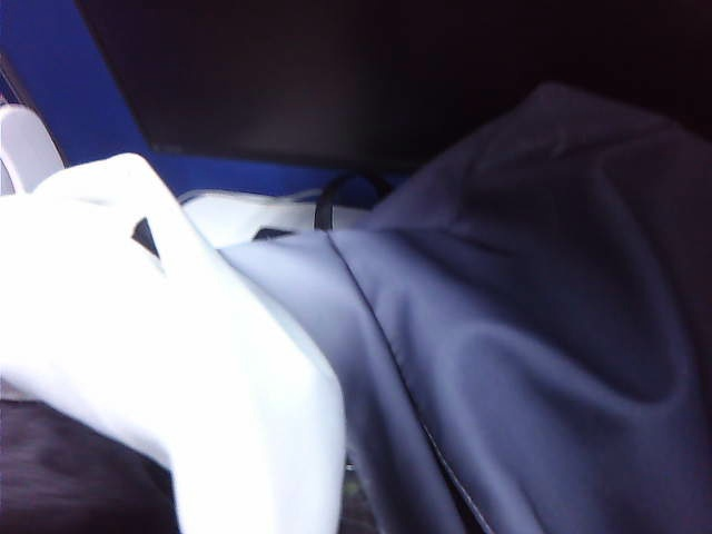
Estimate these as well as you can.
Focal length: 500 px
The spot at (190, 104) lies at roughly 14.8 inches from the camera.
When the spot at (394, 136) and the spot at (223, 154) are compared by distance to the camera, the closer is the spot at (394, 136).
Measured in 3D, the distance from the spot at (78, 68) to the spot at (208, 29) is 13.6 inches.
